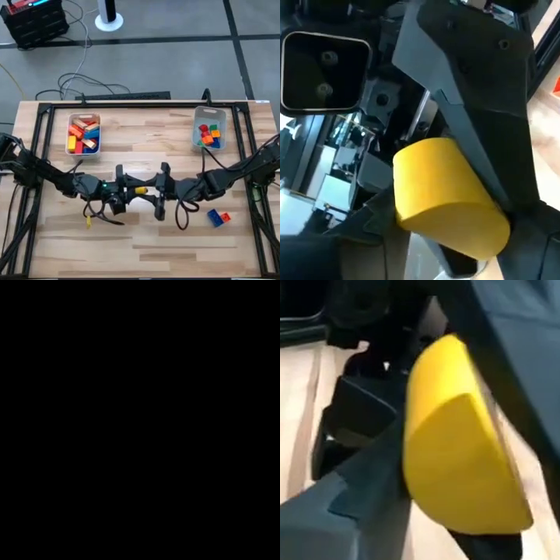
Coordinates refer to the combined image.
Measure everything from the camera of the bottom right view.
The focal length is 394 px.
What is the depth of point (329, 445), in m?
0.16
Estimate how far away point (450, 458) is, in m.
0.08
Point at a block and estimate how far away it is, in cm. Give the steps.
Location: (456, 435)
Edges: (402, 467), (497, 427)
Apparent span = √((497 − 402)² + (467 − 427)²) = 103 px
Actual span ≈ 2.1 cm
Distance from the camera = focal length × actual span / apparent span = 394 × 2.1 / 103 = 8.0 cm
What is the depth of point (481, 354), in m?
0.09
